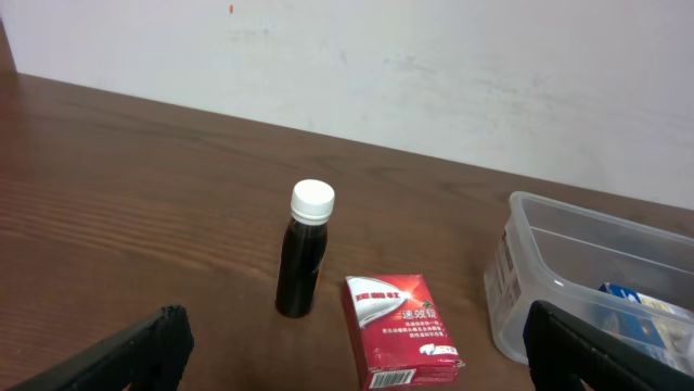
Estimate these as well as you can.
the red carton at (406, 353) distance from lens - 24.4 cm
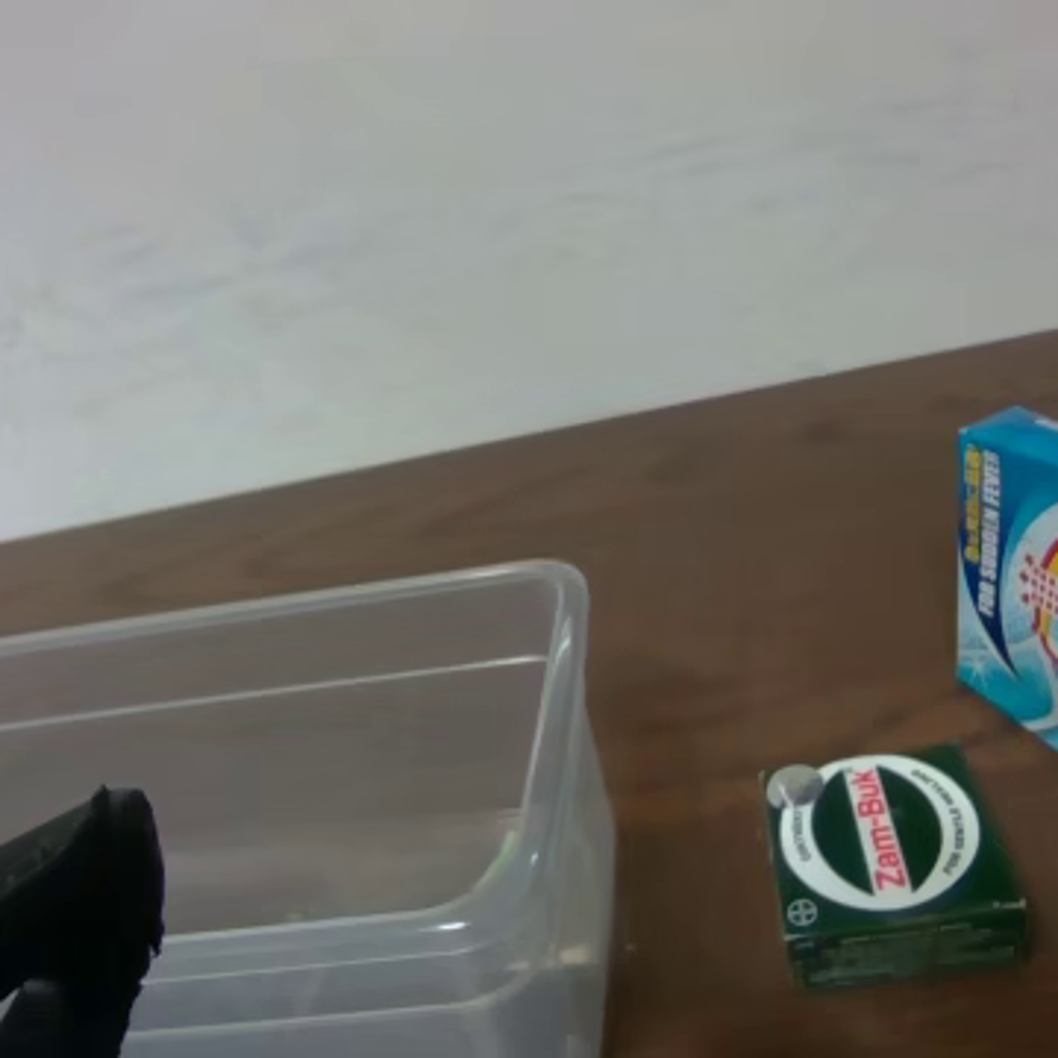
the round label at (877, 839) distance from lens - 26.9 cm
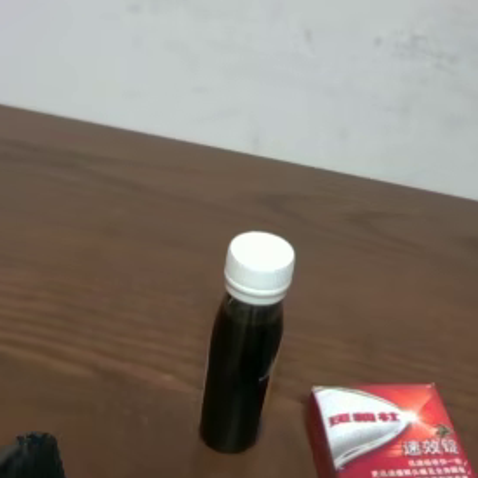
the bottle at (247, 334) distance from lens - 25.0 cm
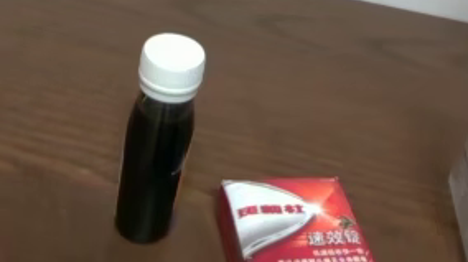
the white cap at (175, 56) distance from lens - 23.9 cm
